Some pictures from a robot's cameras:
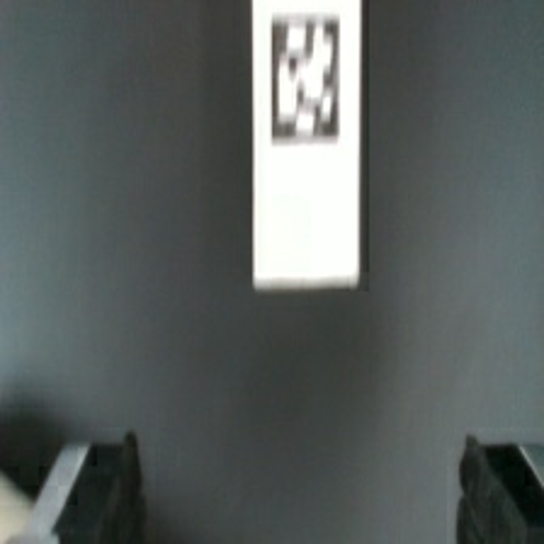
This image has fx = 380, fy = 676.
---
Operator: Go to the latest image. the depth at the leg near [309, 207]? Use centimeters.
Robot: 10.9
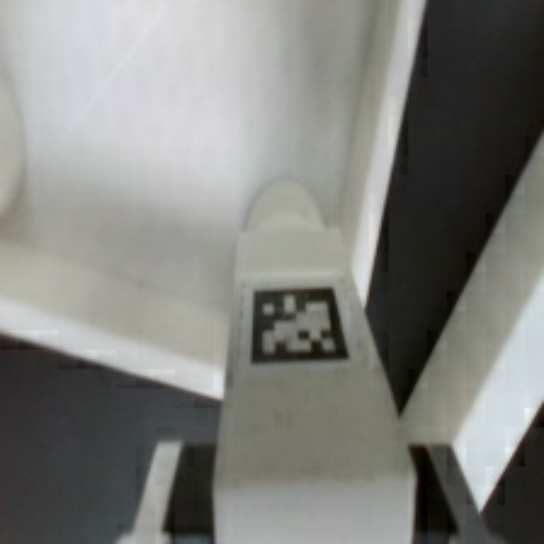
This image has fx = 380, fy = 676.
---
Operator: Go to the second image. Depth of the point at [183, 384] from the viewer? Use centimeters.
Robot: 13.7
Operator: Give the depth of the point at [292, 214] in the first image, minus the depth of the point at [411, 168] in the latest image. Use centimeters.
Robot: -4.0
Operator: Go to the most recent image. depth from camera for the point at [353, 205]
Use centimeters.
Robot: 13.6
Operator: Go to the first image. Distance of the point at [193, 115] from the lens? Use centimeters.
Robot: 13.9
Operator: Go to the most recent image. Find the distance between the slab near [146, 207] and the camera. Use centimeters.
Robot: 14.6
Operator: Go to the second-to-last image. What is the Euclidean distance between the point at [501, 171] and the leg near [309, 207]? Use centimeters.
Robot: 8.2
